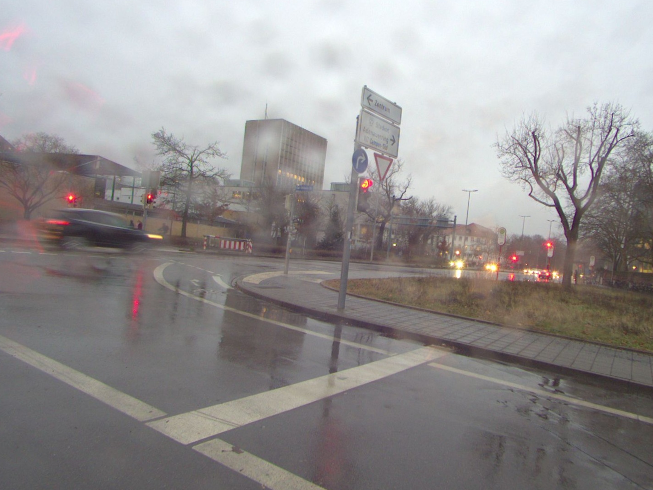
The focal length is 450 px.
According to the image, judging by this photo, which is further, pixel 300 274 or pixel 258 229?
pixel 258 229

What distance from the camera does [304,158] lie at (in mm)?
11231

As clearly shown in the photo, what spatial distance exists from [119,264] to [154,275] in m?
2.51

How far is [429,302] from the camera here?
43.2 feet

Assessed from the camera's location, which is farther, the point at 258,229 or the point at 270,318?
the point at 258,229

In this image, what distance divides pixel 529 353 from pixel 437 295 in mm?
5923

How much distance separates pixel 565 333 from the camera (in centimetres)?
1001

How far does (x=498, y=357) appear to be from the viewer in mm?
7930

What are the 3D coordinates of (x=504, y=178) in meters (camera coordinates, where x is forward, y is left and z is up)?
(25.67, -10.37, 3.70)

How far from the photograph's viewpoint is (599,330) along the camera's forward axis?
33.7ft

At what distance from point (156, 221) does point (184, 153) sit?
12217 mm

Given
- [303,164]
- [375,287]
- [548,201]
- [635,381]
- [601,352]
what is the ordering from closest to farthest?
[635,381], [601,352], [303,164], [375,287], [548,201]

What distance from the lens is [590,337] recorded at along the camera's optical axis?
32.0 feet

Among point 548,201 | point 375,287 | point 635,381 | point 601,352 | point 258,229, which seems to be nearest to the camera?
point 635,381

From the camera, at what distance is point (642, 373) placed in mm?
7312

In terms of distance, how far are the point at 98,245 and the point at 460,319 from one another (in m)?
15.3

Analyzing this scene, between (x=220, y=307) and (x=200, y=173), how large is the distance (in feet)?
163

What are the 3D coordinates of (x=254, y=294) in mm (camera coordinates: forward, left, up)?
(12667, 1966, -1311)

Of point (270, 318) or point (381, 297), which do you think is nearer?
point (270, 318)

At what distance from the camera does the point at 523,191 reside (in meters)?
25.7

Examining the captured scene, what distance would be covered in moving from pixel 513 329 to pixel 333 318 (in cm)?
431

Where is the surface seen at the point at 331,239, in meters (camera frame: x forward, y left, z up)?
(78.81, -1.10, 0.96)

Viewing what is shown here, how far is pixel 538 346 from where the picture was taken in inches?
345
